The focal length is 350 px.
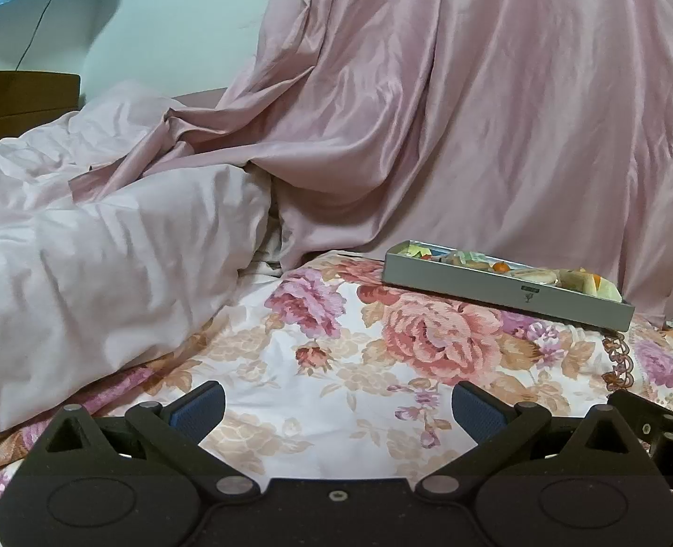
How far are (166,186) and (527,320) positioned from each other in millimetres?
446

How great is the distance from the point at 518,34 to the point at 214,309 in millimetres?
824

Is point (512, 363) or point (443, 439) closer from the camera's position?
point (443, 439)

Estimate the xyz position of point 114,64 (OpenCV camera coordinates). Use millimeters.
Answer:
(-765, -747, 881)

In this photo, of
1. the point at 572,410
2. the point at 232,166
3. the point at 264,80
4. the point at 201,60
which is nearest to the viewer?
the point at 572,410

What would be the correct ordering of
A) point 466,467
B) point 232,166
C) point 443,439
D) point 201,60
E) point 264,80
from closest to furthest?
1. point 466,467
2. point 443,439
3. point 232,166
4. point 264,80
5. point 201,60

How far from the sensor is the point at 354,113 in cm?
59.3

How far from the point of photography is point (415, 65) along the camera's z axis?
574 millimetres

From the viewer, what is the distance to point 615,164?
0.562m

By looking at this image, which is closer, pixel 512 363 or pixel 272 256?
pixel 512 363

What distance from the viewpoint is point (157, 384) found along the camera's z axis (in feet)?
0.968

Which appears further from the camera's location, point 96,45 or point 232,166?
point 96,45

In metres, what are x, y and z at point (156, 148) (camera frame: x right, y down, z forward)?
(-0.276, -0.198, 0.469)

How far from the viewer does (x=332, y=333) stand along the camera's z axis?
424 mm

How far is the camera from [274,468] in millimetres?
223

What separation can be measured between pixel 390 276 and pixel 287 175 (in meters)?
0.206

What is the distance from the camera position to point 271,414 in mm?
285

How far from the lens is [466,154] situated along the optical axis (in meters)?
0.673

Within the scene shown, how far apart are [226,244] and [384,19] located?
0.569m

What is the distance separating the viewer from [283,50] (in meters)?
0.512

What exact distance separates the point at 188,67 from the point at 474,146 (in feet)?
2.631

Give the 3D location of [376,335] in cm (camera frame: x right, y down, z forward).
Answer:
(4.9, 7.5, 42.1)

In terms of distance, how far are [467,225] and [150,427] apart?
0.701 metres
